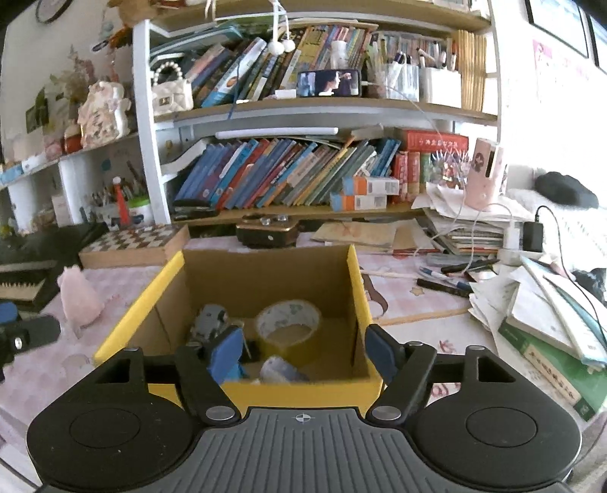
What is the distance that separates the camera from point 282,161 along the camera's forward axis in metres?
0.72

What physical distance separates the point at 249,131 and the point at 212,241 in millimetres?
290

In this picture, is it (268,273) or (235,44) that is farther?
(235,44)

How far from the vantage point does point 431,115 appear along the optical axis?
0.68 m

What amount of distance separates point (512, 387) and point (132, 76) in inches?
41.45

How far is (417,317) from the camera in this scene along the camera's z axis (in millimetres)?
399

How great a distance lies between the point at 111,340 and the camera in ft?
0.69

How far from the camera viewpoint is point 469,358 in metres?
0.08

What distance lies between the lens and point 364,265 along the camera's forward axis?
0.55 m

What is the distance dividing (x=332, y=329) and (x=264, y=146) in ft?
1.72

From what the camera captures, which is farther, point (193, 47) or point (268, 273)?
point (193, 47)

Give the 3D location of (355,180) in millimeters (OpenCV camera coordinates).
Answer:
(129, -209, 697)

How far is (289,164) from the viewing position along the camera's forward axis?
0.72 metres

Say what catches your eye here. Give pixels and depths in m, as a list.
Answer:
- tape roll (292, 309): 0.384 m
- yellow cardboard box (359, 288): 0.274 m
- pink plush (78, 296): 0.368 m

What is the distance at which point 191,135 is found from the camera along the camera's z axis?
33.02 inches

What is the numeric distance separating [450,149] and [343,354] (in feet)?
2.25

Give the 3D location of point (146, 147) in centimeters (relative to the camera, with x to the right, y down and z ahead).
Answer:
(-40.0, -29.0, 59.2)

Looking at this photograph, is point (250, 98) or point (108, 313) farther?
point (250, 98)
